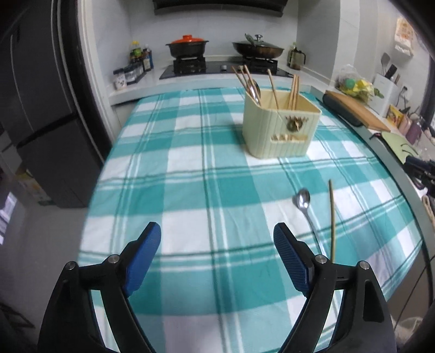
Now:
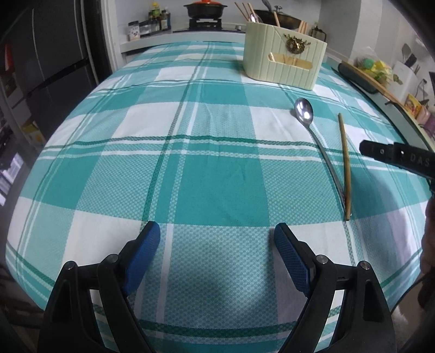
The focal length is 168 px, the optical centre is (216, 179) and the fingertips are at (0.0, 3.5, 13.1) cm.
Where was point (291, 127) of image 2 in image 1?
[294, 219]
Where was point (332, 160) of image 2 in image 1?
[322, 239]
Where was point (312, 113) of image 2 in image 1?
[309, 199]
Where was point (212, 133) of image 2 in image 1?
[242, 243]
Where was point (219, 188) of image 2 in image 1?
[256, 284]
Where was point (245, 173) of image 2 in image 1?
[269, 271]
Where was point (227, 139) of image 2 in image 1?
[253, 247]
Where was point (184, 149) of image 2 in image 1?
[227, 262]
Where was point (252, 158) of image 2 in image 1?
[271, 259]
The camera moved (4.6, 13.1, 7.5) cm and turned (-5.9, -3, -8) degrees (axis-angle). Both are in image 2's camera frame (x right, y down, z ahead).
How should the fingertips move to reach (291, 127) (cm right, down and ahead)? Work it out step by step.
Same point in image 1: (294, 219)
Lens distortion: too large to triangulate
Depth by eye: about 19.6 cm
Right of the camera: about 9.9 cm
Down from the camera: about -6.9 cm
Offset = (right, down, depth) - fingertips = (9.9, -6.9, 19.6) - (0.0, 3.5, 13.1) = (9.9, -10.4, 6.5) cm
Would the fingertips close on that exact spot? no
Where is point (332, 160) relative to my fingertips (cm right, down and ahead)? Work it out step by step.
Same point in image 1: (322, 239)
Lens distortion: too large to triangulate
Depth by eye: about 16.8 cm
Right of the camera: about 14.1 cm
Down from the camera: about -2.4 cm
Offset = (right, down, depth) - fingertips = (14.1, -2.4, 16.8) - (0.0, 3.5, 13.1) = (14.1, -5.9, 3.7) cm
Would the fingertips close on that exact spot? no
